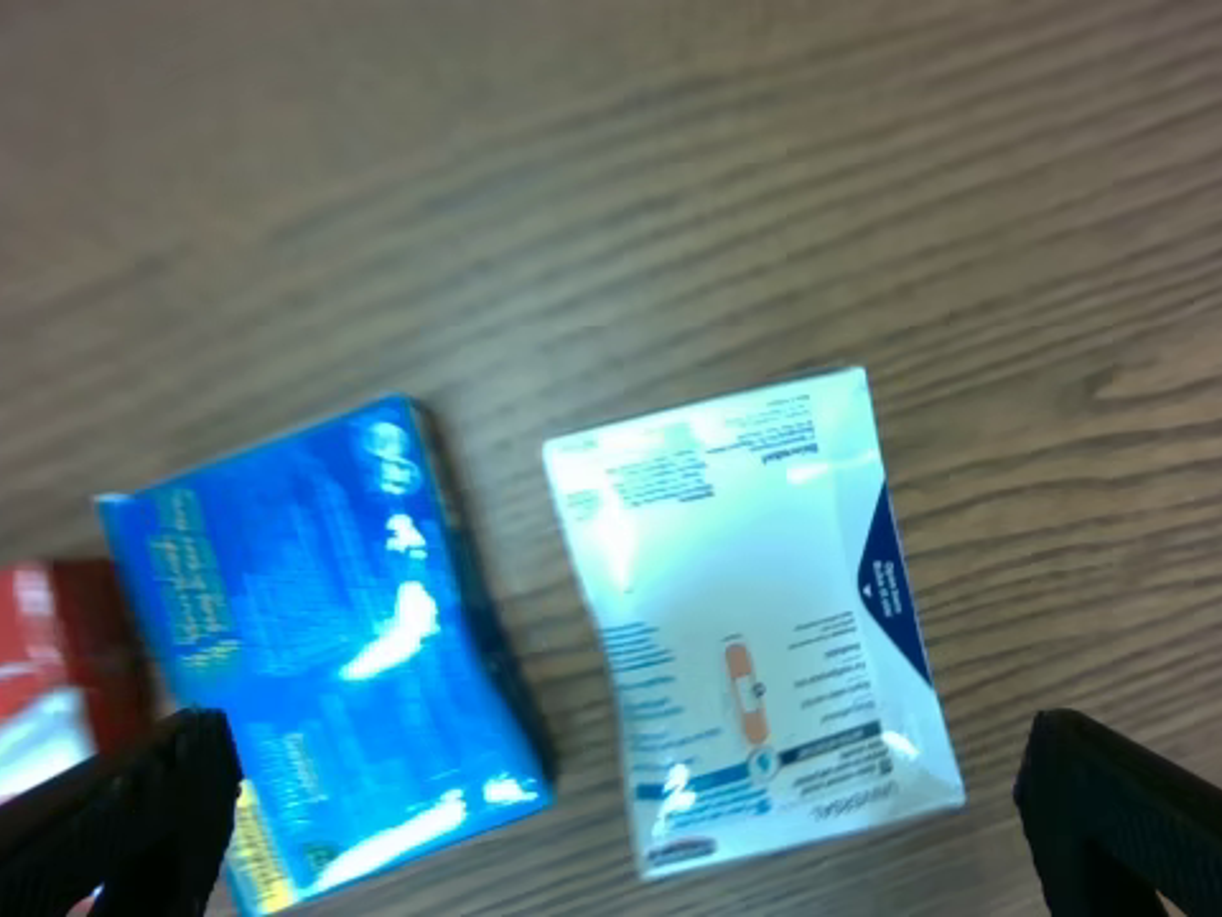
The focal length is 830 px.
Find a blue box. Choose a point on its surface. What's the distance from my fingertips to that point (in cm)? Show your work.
Where the fingertips would meet: pixel (614, 758), depth ≈ 9.5 cm
Blue box: pixel (294, 551), depth ≈ 20.8 cm
Forward = object depth - fingertip depth = 20.8 - 9.5 = 11.3 cm
Right of the fingertips ≈ -8.1 cm
Down from the fingertips ≈ -1.1 cm
Distance = √(forward² + right² + down²) = √(11.3² + (-8.1)² + (-1.1)²) = 13.9 cm
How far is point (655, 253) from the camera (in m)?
0.24
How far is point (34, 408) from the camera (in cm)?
24.2
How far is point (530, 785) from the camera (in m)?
0.21
